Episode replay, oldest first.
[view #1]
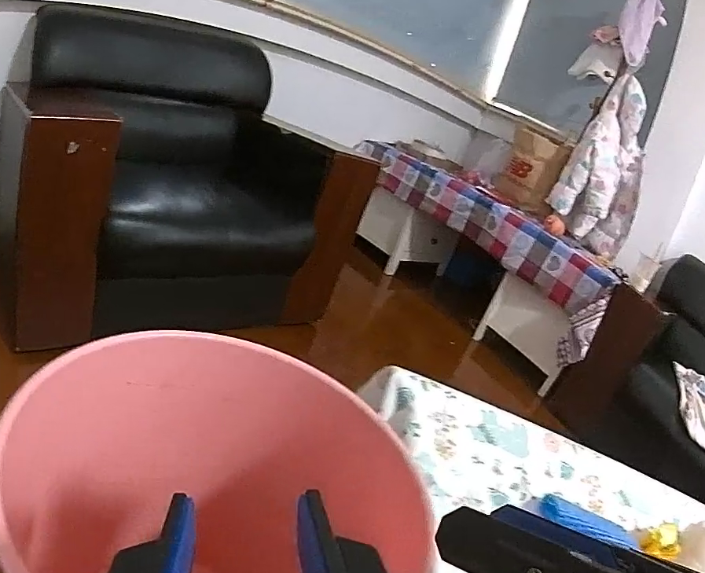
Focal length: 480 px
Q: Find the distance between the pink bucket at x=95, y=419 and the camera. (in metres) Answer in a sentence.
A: Its depth is about 0.26 m.
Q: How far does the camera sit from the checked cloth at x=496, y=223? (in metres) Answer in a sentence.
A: Its depth is about 1.82 m.
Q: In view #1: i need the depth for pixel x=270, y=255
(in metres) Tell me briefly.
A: Estimated at 1.20 m.
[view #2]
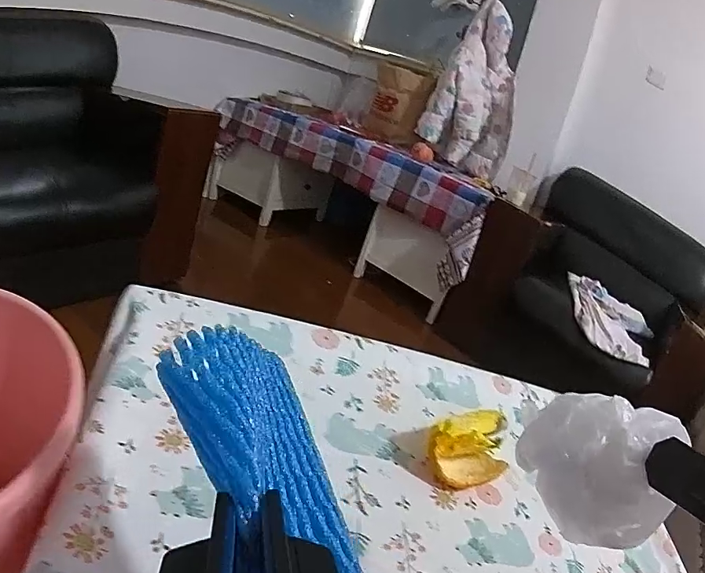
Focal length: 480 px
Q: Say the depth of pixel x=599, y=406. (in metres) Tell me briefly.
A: Somewhere near 0.16 m.
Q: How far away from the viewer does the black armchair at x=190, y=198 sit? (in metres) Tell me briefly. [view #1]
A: Estimated at 1.12 m.
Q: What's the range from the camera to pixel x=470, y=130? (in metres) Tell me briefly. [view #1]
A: Somewhere near 2.69 m.
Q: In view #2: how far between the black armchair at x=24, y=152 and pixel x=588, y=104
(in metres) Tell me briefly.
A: 2.21 m or so.
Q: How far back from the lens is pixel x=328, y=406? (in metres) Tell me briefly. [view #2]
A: Estimated at 0.35 m.
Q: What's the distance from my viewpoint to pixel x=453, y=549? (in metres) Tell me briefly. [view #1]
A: Somewhere near 0.13 m.
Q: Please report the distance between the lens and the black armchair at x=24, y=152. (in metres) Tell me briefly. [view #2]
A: 1.13 m.
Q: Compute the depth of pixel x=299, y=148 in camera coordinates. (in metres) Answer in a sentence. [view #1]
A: It's about 1.29 m away.
